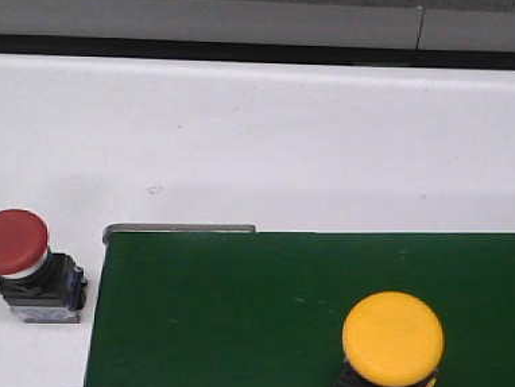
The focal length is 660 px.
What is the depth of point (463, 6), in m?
0.450
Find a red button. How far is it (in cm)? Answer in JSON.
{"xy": [11, 240], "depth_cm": 33.4}
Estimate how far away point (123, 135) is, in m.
0.459
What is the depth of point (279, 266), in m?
0.341
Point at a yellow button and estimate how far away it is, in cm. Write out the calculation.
Location: (391, 331)
Opposite edges: (357, 304), (427, 374)
Size in pixels = √((427 - 357)² + (374 - 304)²) = 99 px
Physical size ≈ 4.0 cm
Distance from the camera = focal length · physical size / size in pixels = 660 · 4.0 / 99 = 26.7 cm
